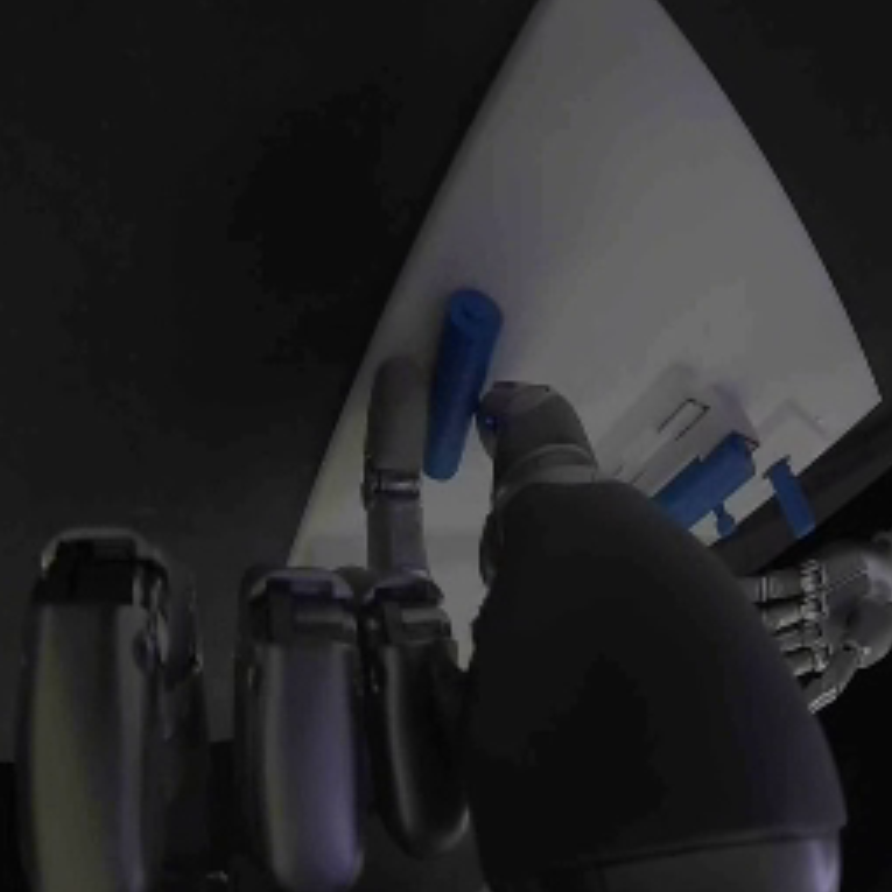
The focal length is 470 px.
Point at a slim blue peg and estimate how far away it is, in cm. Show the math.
Location: (463, 372)
Edges: (440, 481), (477, 293)
Span in pixels = √((477 − 440)² + (481 − 293)²) = 192 px
Physical span ≈ 5.0 cm
Distance = focal length × physical span / span in pixels = 470 × 5.0 / 192 = 12.2 cm
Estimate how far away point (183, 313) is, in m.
0.098
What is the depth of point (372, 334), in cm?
12.2
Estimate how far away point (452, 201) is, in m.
0.096
